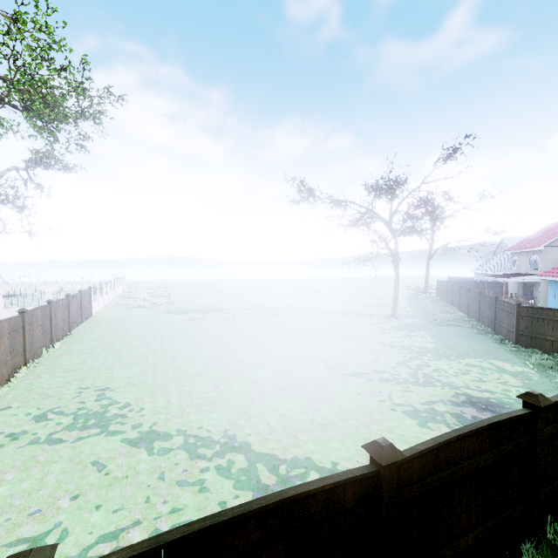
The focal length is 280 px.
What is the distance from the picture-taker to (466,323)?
21.0 metres

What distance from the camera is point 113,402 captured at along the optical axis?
29.9 ft

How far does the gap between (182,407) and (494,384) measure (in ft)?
37.5

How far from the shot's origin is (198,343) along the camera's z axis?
52.0ft

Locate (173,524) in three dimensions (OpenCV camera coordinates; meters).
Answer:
(-1.84, 4.26, 4.85)

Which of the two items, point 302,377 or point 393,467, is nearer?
point 393,467

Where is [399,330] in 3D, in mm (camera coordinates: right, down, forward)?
(8541, 3608, 19734)

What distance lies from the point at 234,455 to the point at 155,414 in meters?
3.19

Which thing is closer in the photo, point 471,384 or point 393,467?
point 393,467

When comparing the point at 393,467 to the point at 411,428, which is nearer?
the point at 393,467

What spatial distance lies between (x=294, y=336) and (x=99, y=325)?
1436 centimetres

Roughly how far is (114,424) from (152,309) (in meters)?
22.1

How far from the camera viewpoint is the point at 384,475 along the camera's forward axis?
295 centimetres

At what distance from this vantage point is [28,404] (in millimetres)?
8930

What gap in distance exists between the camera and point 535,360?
13023 millimetres

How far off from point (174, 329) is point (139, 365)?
7108 millimetres

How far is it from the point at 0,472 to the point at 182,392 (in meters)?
4.61

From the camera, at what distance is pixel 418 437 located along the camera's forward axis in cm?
734

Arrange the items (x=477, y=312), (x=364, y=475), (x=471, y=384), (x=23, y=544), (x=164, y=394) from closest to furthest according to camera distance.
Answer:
(x=364, y=475) → (x=23, y=544) → (x=164, y=394) → (x=471, y=384) → (x=477, y=312)

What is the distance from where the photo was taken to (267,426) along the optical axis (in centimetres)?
779

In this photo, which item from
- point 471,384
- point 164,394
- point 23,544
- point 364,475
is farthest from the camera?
point 471,384

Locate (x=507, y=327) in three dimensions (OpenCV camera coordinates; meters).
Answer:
(13.43, 2.84, 16.38)

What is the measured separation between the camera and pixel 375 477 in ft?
9.87
